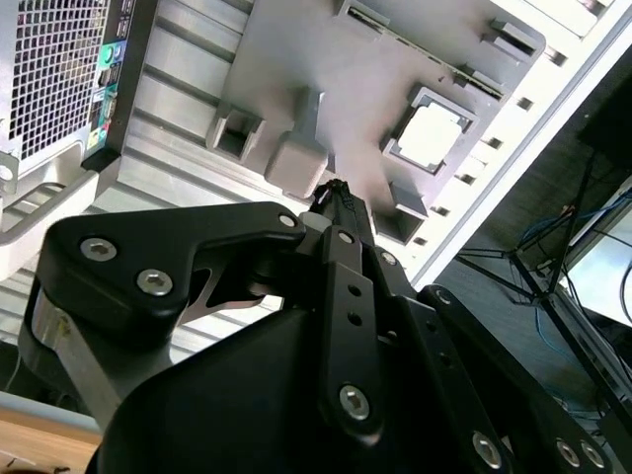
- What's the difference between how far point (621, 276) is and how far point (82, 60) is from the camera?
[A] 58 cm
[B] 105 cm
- B
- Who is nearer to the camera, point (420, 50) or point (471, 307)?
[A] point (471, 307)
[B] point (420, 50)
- B
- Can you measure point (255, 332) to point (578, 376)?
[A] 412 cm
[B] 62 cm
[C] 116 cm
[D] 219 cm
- D
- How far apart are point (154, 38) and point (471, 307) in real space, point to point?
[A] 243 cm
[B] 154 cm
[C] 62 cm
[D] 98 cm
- B
